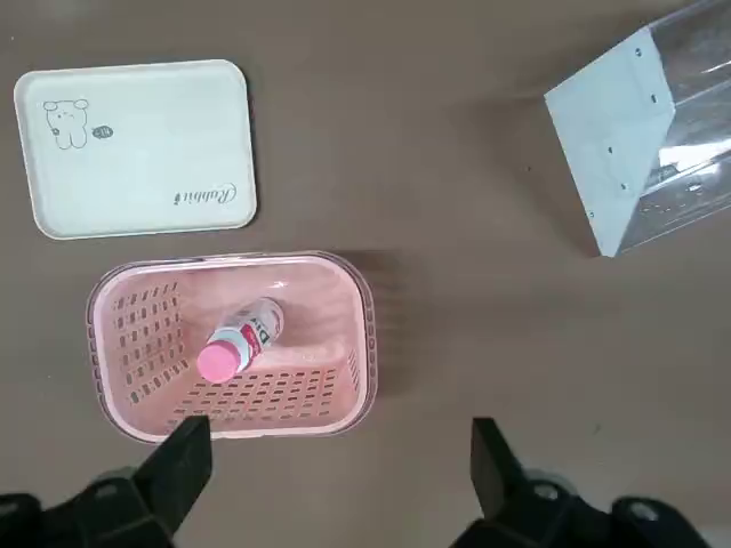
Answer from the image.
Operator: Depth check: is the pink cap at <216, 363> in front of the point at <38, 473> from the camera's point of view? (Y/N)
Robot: Y
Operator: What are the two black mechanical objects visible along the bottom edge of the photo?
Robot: Robot grippers
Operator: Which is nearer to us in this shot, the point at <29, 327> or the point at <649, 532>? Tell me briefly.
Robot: Going with the point at <649, 532>.
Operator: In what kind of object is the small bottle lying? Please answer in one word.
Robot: Basket
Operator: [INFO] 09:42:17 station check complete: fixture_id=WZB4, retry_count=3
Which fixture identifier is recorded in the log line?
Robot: WZB4
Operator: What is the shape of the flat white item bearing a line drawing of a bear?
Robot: It is a rectangle with rounded corners.
